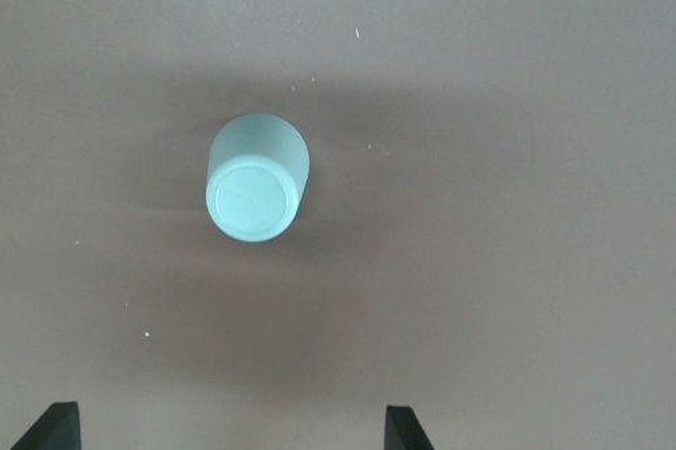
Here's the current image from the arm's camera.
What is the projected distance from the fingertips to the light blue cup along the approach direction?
15.3 cm

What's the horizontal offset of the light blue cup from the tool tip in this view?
Right 0.4 cm

